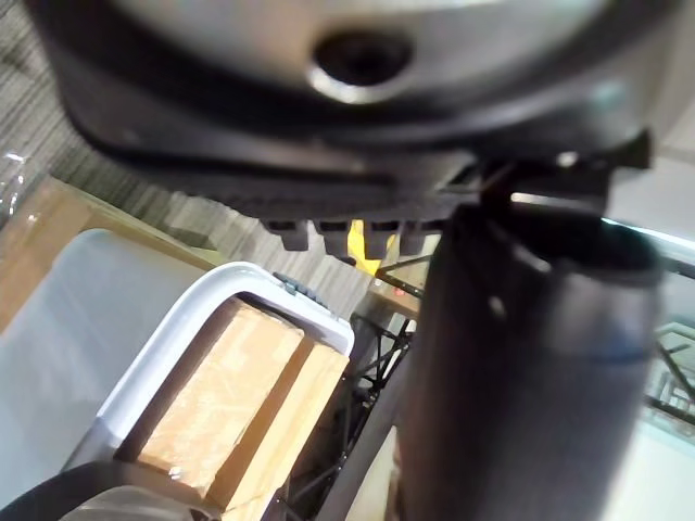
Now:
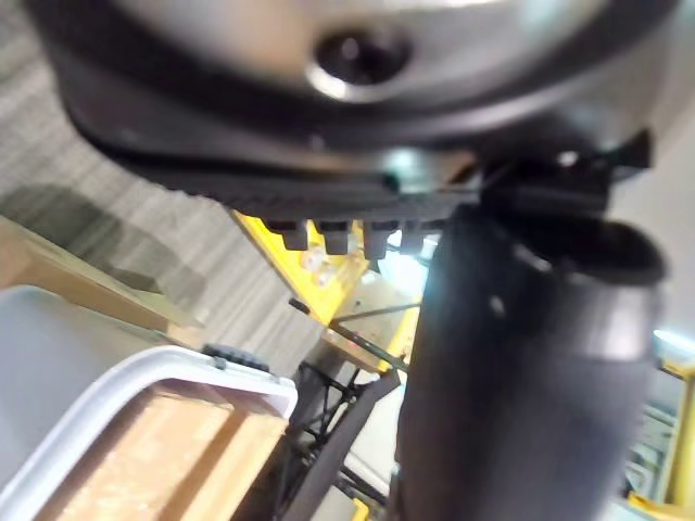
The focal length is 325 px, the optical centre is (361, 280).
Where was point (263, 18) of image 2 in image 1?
moved
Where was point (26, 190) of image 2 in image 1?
[75, 153]
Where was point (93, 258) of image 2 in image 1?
[148, 218]
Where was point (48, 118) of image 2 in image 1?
hidden
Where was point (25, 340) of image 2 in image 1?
[97, 284]
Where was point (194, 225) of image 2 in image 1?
hidden
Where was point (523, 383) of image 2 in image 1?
on the gripper
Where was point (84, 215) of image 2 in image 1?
[133, 175]
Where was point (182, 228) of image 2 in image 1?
hidden
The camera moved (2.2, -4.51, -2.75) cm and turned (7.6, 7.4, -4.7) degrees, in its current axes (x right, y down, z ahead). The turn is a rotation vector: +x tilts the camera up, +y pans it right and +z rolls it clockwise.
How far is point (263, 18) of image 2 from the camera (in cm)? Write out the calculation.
In image 1: it moved, so can't triangulate
Depth ≈ 3.7 cm
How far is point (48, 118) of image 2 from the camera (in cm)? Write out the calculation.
In image 1: hidden, so can't triangulate
Depth ≈ 62.2 cm
